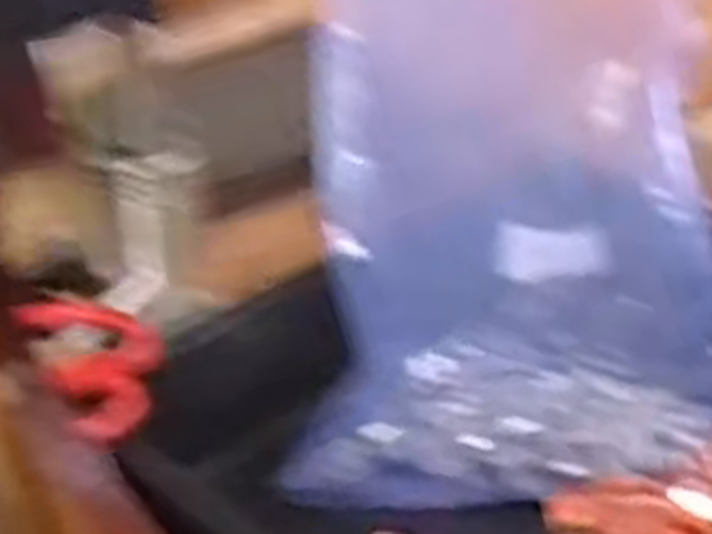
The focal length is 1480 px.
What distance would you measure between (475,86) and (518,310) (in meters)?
0.120

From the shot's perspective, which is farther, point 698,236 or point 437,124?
point 437,124

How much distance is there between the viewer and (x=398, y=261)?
590mm

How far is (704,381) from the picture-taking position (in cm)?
53.4

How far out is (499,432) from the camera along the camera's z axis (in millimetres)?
558

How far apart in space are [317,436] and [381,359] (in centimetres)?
4.0

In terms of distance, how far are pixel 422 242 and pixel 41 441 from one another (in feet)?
0.747

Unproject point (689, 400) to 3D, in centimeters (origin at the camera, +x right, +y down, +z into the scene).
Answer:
(12.3, 4.9, 53.5)

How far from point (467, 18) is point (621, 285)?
0.502 ft

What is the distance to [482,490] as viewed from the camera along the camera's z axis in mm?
541

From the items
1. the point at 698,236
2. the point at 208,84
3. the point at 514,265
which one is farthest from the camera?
the point at 208,84

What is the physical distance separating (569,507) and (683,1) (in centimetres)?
19.9

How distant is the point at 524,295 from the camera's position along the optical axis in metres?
0.576

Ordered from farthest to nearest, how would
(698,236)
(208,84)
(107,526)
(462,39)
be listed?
(208,84), (462,39), (698,236), (107,526)

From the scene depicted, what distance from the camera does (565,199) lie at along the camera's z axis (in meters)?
0.592

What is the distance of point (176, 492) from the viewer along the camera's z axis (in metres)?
0.487

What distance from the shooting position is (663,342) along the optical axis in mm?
548

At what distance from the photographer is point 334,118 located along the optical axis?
607 mm

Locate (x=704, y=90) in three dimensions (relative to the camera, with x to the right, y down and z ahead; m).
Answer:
(0.198, -0.101, 0.832)

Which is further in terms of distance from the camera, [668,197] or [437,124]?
[437,124]

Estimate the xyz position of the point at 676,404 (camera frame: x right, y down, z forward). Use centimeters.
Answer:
(11.9, 5.1, 53.7)

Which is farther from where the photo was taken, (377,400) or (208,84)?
(208,84)

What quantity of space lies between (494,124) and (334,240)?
0.313 feet
